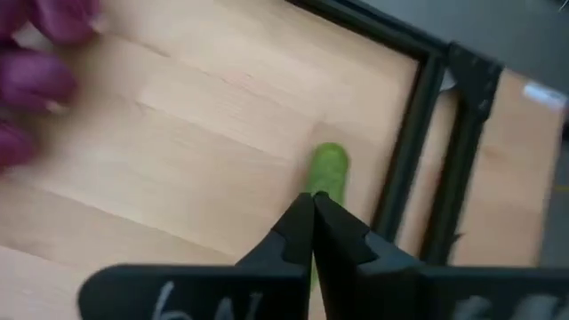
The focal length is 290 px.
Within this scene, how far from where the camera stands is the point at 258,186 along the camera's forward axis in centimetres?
25.7

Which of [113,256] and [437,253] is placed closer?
[113,256]

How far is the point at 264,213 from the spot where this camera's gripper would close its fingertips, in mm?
150

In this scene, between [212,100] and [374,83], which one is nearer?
[212,100]

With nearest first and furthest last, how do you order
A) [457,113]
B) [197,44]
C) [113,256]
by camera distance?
[113,256] → [197,44] → [457,113]

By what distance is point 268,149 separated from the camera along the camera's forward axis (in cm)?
26.3

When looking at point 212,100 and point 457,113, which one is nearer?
point 212,100

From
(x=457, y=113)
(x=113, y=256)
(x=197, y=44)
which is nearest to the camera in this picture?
(x=113, y=256)

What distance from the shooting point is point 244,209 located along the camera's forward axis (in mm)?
252

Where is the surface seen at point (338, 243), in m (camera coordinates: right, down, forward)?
(0.014, 0.021, 0.073)

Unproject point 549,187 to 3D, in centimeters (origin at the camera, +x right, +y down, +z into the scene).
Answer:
(29.7, 3.1, 31.7)

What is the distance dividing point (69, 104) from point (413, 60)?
0.33 meters

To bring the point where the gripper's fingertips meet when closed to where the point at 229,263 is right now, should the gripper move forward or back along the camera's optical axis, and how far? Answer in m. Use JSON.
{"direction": "forward", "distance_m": 0.135}

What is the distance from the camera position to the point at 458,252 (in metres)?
0.29

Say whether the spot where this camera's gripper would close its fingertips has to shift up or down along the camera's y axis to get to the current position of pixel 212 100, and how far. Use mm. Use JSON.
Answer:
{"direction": "up", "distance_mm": 71}

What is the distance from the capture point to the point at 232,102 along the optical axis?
0.26 metres

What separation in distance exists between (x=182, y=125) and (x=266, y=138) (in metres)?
0.07

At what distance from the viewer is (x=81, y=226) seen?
8.94 inches

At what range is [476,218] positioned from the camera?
0.965 ft

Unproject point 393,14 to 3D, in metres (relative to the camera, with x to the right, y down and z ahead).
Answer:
(0.107, -0.141, 0.280)

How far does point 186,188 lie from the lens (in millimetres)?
246

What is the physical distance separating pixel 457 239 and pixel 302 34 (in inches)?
10.05

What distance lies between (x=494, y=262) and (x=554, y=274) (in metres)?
0.33

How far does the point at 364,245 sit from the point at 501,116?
337 millimetres

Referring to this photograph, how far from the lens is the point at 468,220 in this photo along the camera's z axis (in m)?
0.29

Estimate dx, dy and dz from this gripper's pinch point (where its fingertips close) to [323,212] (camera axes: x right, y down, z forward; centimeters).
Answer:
(0.2, -0.2, -1.9)

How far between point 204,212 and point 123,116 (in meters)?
0.11
